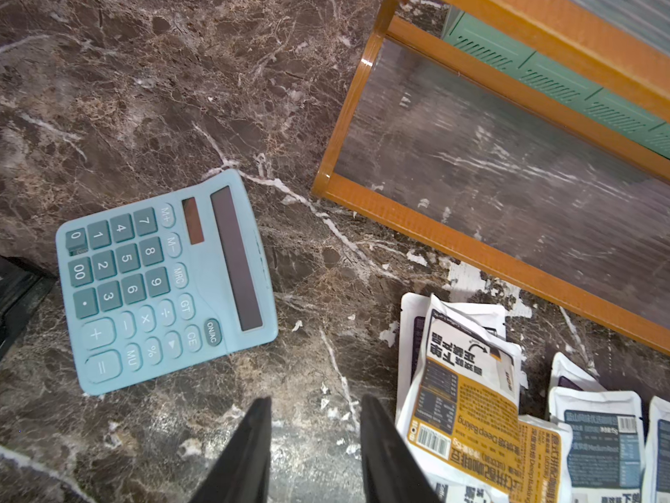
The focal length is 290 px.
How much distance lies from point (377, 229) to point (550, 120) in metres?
0.222

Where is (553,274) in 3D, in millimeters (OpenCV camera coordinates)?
(215, 21, 300)

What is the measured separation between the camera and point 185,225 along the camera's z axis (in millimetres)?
202

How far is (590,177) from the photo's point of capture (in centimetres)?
33.1

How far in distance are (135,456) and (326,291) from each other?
0.582 ft

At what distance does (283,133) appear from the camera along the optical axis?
26.0 centimetres

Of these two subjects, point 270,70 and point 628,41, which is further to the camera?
point 270,70

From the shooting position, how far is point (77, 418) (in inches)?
7.43

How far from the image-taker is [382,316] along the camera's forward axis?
0.832 ft

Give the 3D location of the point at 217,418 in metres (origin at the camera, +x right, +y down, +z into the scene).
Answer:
(-0.089, 0.118, 0.210)

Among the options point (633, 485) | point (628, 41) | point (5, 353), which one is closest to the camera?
point (628, 41)

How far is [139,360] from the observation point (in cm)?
18.7

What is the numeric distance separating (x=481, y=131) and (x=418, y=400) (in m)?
0.256

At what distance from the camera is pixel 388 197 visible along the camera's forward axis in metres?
0.270

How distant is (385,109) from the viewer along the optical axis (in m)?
0.284

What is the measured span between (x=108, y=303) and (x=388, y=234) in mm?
225

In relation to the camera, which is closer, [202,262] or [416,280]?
[202,262]

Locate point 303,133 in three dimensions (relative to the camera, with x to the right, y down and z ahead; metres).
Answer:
(-0.031, -0.102, 0.264)

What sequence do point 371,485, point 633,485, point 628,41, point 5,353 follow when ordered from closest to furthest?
1. point 371,485
2. point 628,41
3. point 5,353
4. point 633,485

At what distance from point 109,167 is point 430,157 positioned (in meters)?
0.286

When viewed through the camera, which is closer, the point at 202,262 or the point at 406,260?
the point at 202,262

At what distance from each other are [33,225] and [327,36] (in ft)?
0.977

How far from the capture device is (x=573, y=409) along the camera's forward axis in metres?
0.257
